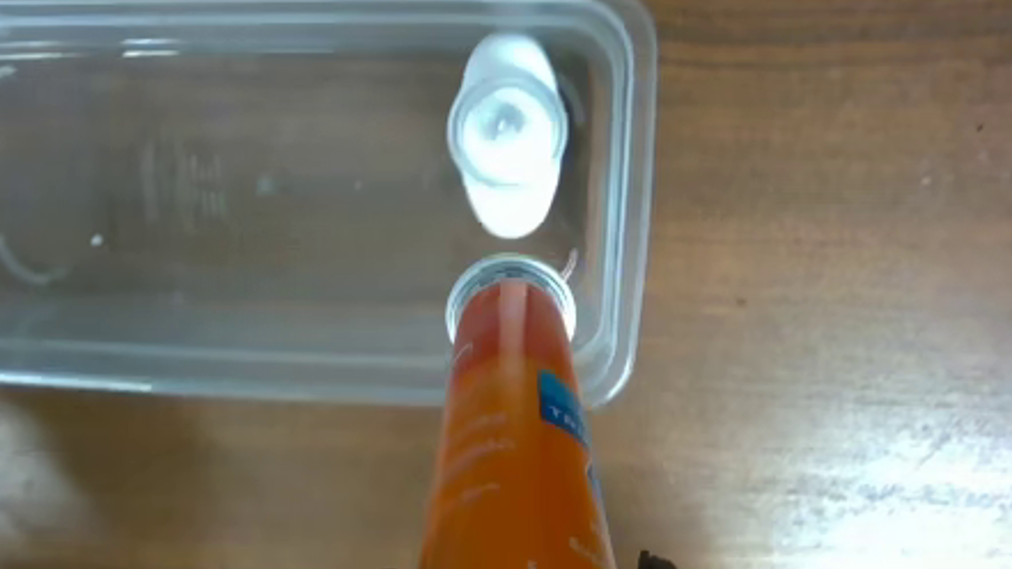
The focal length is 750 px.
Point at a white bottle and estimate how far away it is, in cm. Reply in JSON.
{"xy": [510, 120], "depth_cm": 20.4}
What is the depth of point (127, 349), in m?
0.376
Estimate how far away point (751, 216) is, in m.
0.323
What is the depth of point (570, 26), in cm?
22.3
